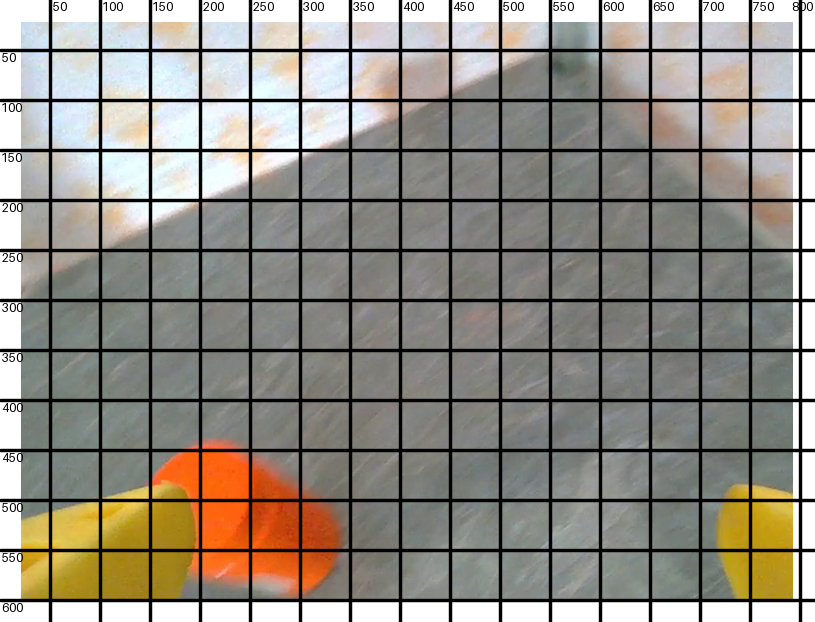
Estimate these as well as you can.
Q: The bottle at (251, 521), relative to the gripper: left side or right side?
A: left
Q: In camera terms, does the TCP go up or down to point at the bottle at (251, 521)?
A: down
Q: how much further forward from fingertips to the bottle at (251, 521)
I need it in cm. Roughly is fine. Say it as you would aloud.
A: nine centimetres
